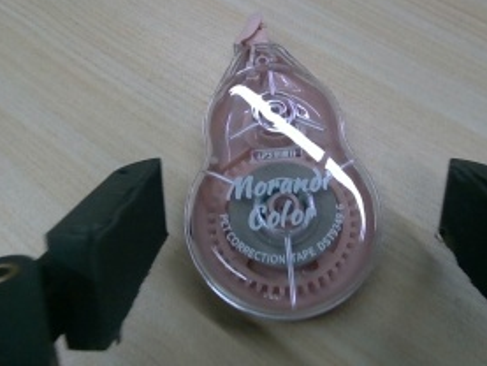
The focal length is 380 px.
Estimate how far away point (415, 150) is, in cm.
12.2
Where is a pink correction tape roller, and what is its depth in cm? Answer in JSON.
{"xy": [282, 206], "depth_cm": 10.1}
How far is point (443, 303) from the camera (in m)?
0.103
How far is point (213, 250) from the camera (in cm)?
10.0
